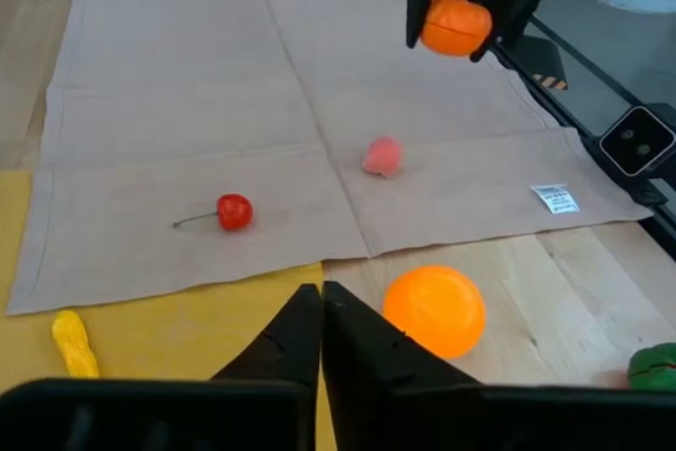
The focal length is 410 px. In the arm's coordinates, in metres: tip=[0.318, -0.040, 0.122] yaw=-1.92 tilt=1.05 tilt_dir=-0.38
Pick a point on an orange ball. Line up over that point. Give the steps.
Orange ball: at (433, 307)
Going straight down, the gripper lands at: (289, 429)
Offset right in the picture ≈ 0.073 m
Offset up in the picture ≈ 0.048 m
Picture right, in the arm's axes = (cos(yaw), sin(yaw)) = (cos(-1.92), sin(-1.92)) = (-0.342, -0.940)
Picture up, in the arm's axes = (-sin(yaw), cos(yaw)) = (0.940, -0.342)
Move = offset right × picture right + offset up × picture up = 0.073 × (-0.342, -0.940) + 0.048 × (0.940, -0.342) = (0.020, -0.085) m
Goal = tip + move = (0.318, -0.040) + (0.020, -0.085) = (0.338, -0.125) m
Length of the move = √(0.020² + (-0.085)²) = 0.087 m
Already lined up (within 0.02 m)? 0.087 ≥ 0.02, so no
